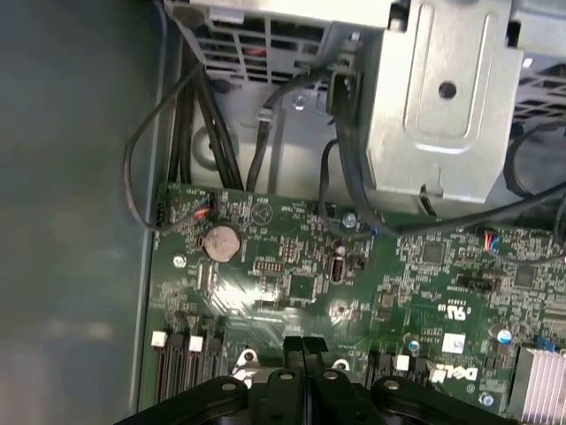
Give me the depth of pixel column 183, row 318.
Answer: 21.0 centimeters
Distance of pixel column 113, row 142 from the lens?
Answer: 14.5 centimeters
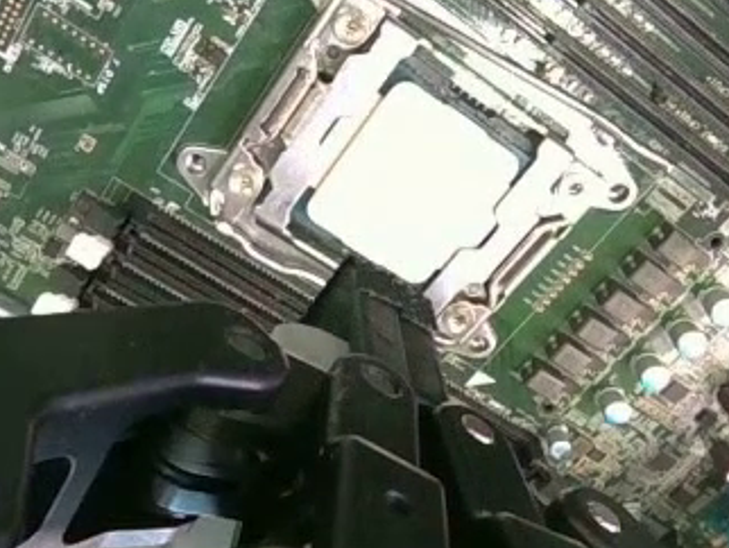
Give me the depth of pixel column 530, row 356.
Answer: 26.6 centimeters
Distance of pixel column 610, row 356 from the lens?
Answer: 26.7 centimeters
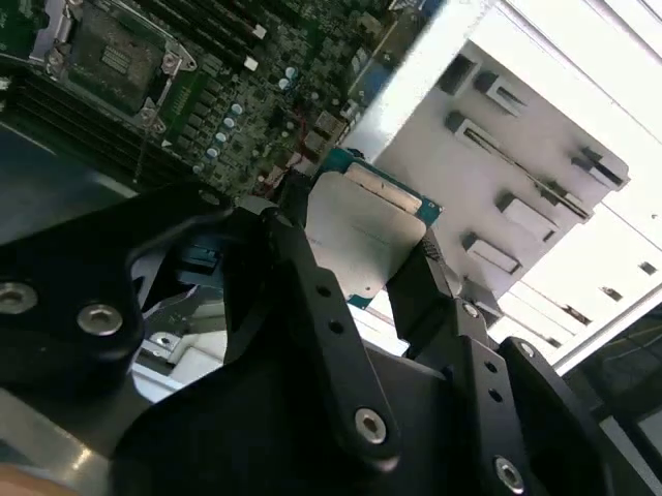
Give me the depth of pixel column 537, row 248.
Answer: 38.3 centimeters
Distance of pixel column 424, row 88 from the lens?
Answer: 16.5 centimeters
